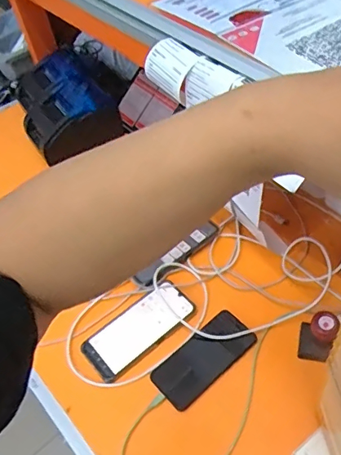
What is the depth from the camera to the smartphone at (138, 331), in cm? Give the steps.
Edge pixels: (92, 366), (182, 293)
Real span across the line of sight ≈ 17.8 cm
Span in pixels = √((182 - 92)² + (366 - 293)²) = 116 px
Focal length ≈ 470 px
Distance from the camera = focal length · real span / span in pixels = 470 · 17.8 / 116 = 72.1 cm
